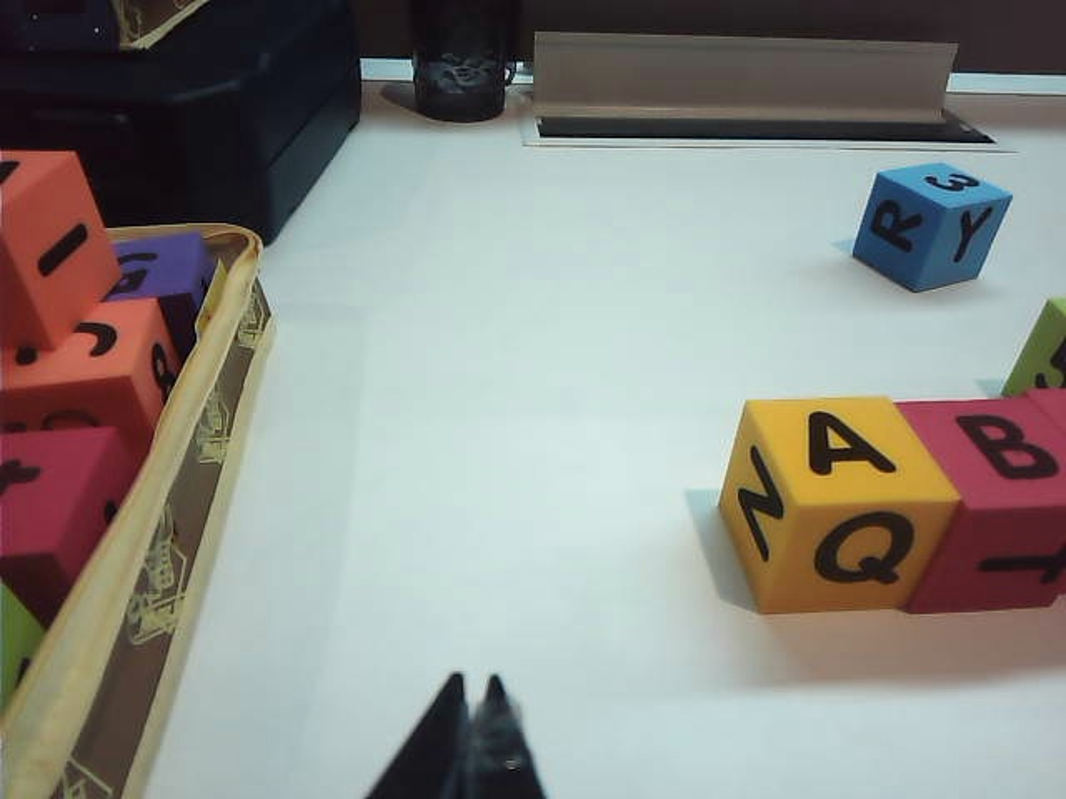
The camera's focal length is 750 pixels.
[request] open gripper how much for the blue block near (931, 223)? Answer in cm.
[reply] about 7.2 centimeters
[request] Estimate the distance between the camera and the yellow block near (841, 503). Answer in cm.
[reply] about 21.9 centimeters
[request] Camera distance of the blue block near (931, 223)? Answer in cm.
[reply] about 40.0 centimeters
